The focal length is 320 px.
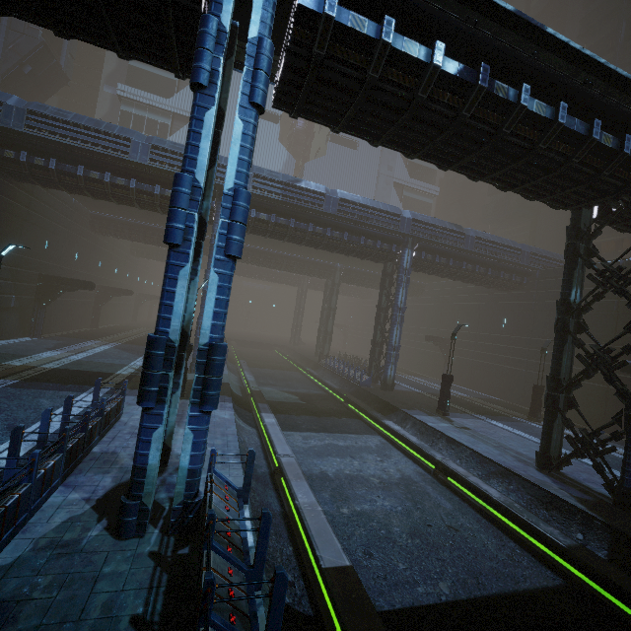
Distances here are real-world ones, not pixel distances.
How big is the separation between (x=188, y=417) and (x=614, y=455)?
21.1m

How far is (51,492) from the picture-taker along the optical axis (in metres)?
6.54

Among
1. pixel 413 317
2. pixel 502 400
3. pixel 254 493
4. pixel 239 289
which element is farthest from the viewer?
pixel 239 289

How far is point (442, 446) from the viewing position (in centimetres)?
1500

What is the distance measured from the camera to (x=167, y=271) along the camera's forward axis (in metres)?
5.80

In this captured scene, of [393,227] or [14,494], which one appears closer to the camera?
[14,494]

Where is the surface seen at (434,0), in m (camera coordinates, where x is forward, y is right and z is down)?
(7.27, 2.74, -7.25)

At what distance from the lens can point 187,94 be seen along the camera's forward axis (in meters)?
42.7

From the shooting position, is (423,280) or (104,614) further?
(423,280)

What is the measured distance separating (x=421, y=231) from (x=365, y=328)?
1363 inches

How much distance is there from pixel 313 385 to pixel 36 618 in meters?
24.2

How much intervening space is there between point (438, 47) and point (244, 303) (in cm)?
7436

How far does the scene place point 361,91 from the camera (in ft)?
25.3

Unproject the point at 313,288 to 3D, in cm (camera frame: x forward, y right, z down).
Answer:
(5425, -42, -466)

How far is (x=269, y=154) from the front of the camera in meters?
46.1

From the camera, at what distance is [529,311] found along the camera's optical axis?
91.4ft

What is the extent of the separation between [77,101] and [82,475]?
68478 mm

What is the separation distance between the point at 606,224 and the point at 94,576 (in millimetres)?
18069

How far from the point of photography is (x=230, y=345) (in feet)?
158

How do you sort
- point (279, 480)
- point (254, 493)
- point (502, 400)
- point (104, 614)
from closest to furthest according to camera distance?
point (104, 614), point (254, 493), point (279, 480), point (502, 400)

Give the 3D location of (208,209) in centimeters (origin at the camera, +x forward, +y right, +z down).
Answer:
(838, -284, -281)

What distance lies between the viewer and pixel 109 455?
336 inches

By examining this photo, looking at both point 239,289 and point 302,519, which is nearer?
point 302,519
